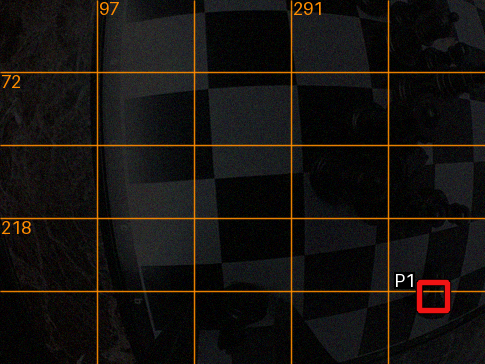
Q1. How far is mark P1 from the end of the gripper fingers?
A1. Approx. 9.4cm.

